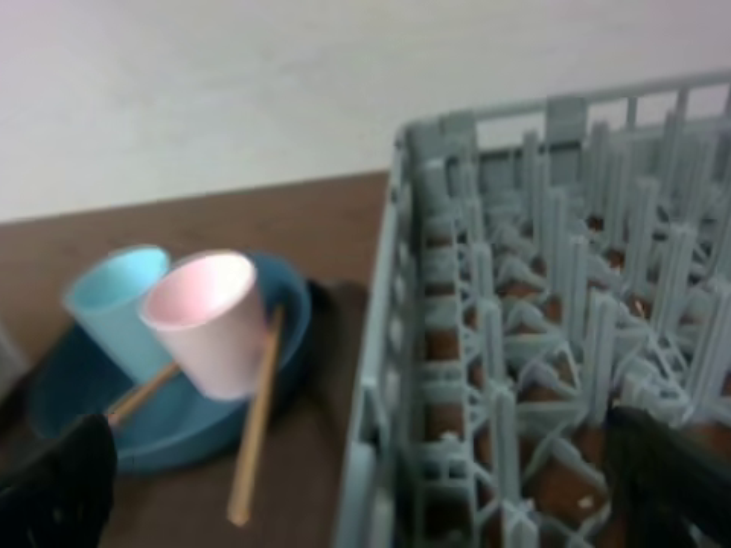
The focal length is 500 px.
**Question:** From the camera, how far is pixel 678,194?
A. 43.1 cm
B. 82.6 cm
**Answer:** A. 43.1 cm

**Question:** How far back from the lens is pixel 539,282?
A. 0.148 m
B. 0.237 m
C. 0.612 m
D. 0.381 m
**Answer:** D. 0.381 m

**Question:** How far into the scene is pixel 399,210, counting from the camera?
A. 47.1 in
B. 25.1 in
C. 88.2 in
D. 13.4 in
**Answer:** D. 13.4 in

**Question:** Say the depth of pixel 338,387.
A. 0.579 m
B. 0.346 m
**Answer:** B. 0.346 m

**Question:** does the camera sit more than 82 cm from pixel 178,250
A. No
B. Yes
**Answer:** A. No

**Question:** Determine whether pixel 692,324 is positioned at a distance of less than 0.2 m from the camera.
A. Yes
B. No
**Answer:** B. No

